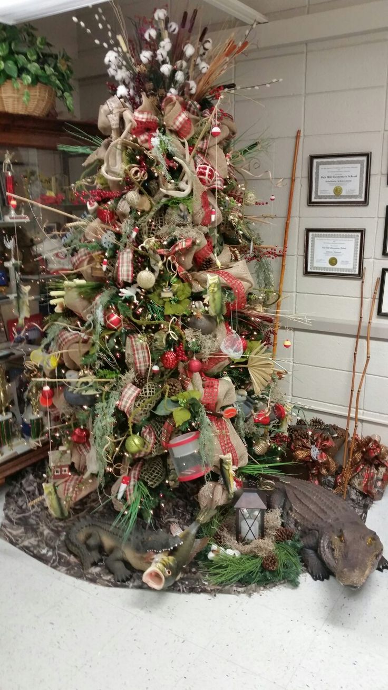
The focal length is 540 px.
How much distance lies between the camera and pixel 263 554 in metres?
2.12

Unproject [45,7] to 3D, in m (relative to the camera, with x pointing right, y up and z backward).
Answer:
(-0.56, 1.28, -2.04)

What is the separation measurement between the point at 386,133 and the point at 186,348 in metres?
1.46

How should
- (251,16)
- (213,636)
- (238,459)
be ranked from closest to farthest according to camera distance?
(213,636)
(238,459)
(251,16)

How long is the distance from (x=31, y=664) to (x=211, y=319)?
4.40ft

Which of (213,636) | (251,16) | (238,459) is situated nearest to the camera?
(213,636)

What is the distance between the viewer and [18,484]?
2771mm

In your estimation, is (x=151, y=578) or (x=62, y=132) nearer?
(x=151, y=578)

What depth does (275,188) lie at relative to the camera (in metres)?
2.90

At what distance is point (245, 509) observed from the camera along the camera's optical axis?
7.11ft

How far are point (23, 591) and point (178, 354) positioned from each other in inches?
43.2

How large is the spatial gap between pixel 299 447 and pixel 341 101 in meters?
1.72

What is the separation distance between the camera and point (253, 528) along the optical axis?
7.20ft

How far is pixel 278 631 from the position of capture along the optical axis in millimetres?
1873

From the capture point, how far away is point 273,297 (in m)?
2.49

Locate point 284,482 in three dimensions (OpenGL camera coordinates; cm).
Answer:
(41, -63, -245)

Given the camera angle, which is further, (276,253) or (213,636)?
(276,253)

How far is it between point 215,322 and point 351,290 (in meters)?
1.00

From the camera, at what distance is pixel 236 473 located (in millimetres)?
2348

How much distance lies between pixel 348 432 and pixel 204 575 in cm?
116

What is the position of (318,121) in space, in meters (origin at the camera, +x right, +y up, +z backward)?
(0.63, 1.13, -2.71)

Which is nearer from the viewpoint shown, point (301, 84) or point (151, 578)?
point (151, 578)

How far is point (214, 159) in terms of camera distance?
218 cm
